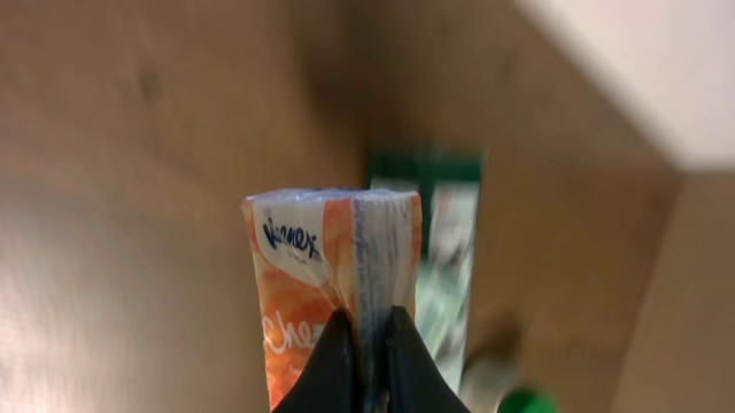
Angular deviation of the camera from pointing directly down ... 29 degrees
